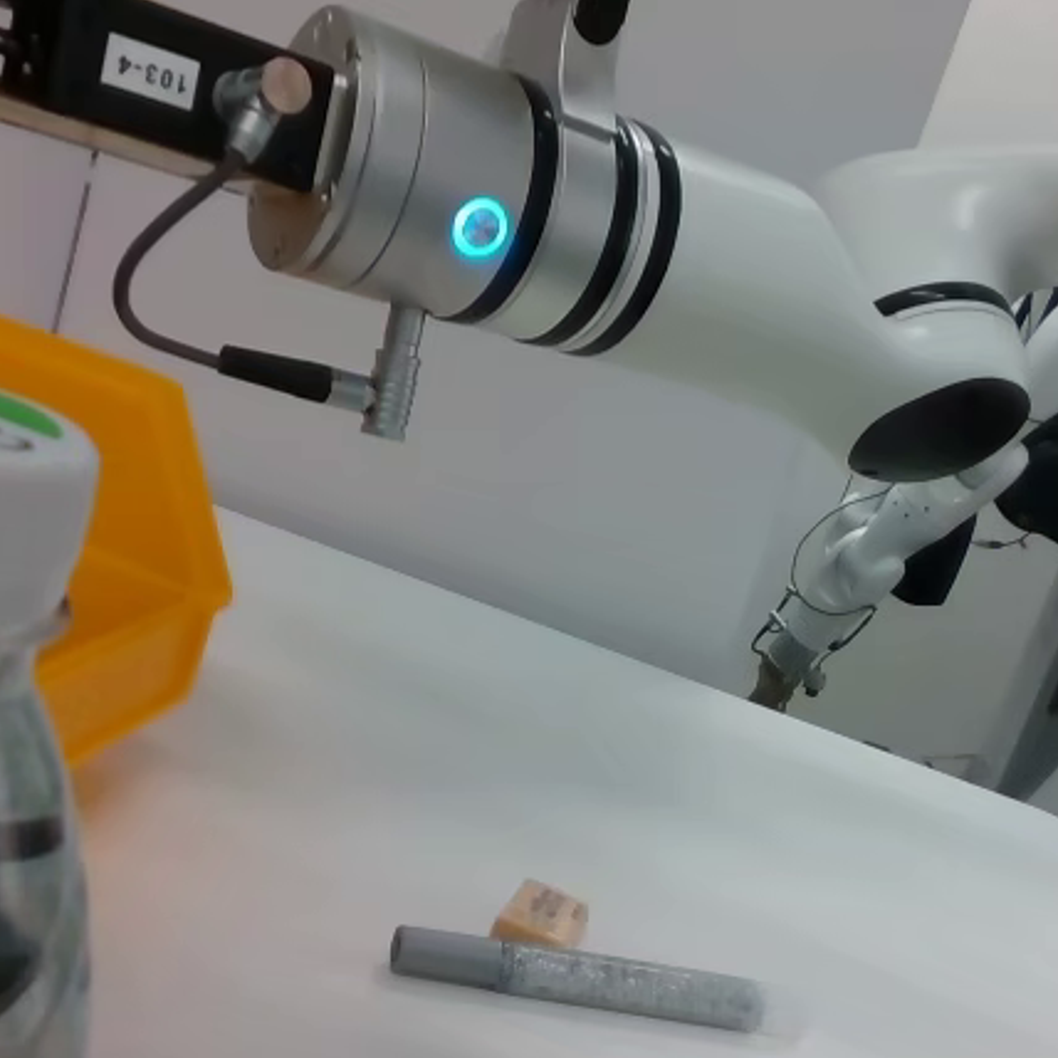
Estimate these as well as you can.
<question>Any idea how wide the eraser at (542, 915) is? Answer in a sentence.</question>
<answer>The real-world width of the eraser at (542, 915) is close to 0.027m.</answer>
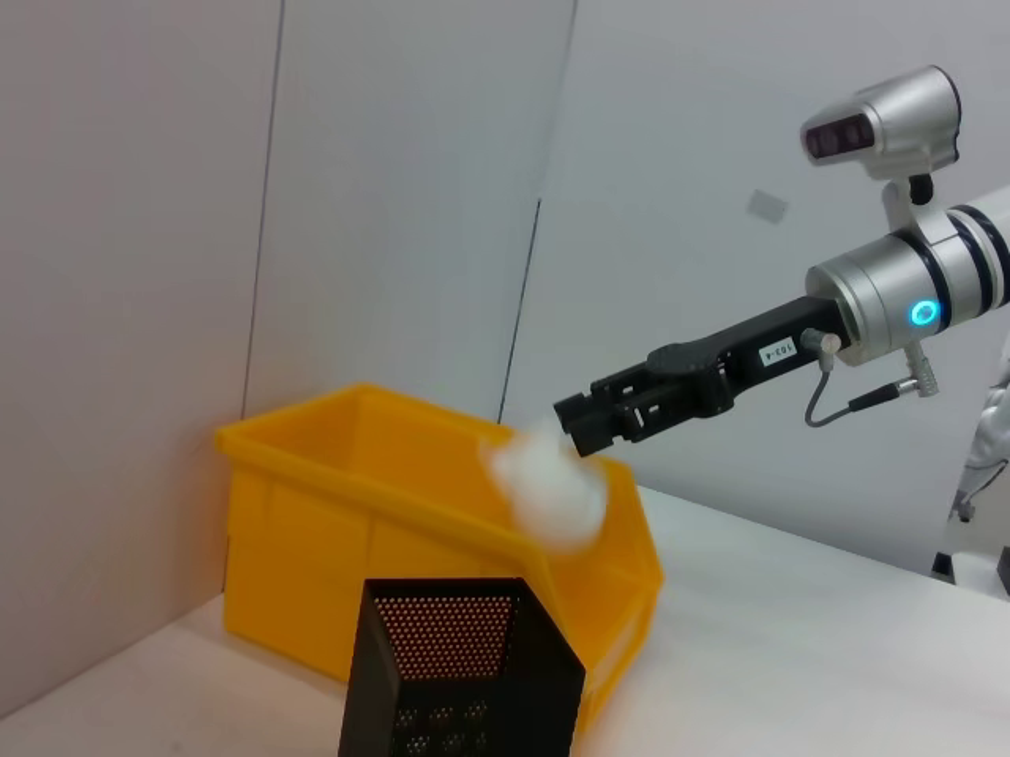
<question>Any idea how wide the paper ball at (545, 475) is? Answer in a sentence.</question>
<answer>The real-world width of the paper ball at (545, 475) is close to 0.055m.</answer>
